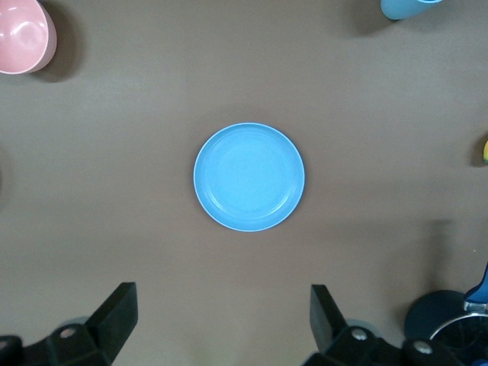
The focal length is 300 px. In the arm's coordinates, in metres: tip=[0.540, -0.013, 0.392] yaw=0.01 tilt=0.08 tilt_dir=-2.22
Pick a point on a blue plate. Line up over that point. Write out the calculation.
Blue plate: at (249, 171)
Spot straight below the gripper: (247, 180)
Offset right in the picture: about 0.004 m
Offset up in the picture: about 0.015 m
Picture right, in the arm's axes = (cos(yaw), sin(yaw)) = (cos(0.01), sin(0.01)) = (1.000, 0.010)
Picture up, in the arm's axes = (-sin(yaw), cos(yaw)) = (-0.010, 1.000)
Move = offset right * picture right + offset up * picture up = 0.004 * (1.000, 0.010) + 0.015 * (-0.010, 1.000) = (0.004, 0.015) m
New position = tip + move = (0.540, -0.013) + (0.004, 0.015) = (0.544, 0.002) m
Length of the move = sqrt(0.004^2 + 0.015^2) = 0.016 m
Lined up to begin with (within 0.02 m)? 0.016 < 0.02, so yes
